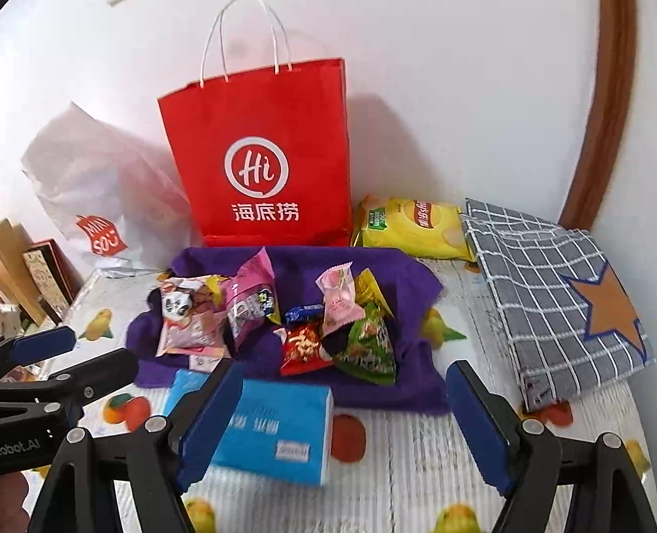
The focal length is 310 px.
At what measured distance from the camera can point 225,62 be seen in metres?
0.369

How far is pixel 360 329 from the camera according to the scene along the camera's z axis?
0.290 meters

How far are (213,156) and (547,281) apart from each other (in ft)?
1.626

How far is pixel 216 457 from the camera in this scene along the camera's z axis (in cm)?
20.5

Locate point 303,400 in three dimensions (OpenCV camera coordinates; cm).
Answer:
(-2.2, 11.3, 24.0)

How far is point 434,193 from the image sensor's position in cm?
50.8

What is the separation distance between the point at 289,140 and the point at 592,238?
535 millimetres

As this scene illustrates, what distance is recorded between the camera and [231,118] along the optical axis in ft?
1.033

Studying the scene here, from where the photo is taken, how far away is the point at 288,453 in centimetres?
20.7

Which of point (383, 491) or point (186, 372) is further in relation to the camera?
point (186, 372)

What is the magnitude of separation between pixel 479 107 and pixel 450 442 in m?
0.473

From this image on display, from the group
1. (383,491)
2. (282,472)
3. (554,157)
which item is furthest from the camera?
(554,157)

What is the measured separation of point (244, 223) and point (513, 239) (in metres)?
0.423

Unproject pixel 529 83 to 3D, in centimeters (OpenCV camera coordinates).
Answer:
(32.2, -30.9, 35.3)

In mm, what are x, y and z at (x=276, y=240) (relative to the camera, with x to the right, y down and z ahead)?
(-74, -37, 433)

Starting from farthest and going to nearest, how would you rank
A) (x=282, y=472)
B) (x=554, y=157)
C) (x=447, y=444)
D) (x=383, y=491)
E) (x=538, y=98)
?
(x=554, y=157), (x=538, y=98), (x=447, y=444), (x=383, y=491), (x=282, y=472)

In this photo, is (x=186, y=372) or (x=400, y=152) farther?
(x=400, y=152)

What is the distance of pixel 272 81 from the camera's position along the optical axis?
280 millimetres

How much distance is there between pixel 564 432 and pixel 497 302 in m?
0.181

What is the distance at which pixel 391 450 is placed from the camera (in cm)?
25.1

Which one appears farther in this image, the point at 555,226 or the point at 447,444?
the point at 555,226

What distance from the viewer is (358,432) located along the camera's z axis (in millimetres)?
268

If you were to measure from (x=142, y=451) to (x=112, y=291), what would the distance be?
508mm
